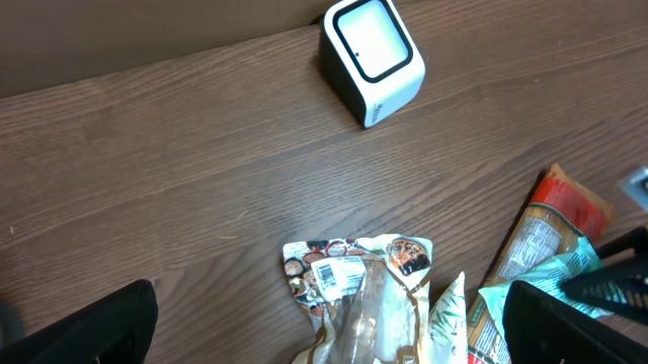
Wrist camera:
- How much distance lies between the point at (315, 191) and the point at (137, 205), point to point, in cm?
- 19.6 centimetres
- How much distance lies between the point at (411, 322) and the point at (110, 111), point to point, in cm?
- 40.6 centimetres
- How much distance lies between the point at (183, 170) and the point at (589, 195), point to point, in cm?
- 47.2 centimetres
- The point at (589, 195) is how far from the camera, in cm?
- 38.2 centimetres
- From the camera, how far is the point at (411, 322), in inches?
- 12.6 inches
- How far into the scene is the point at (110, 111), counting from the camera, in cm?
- 38.3 centimetres
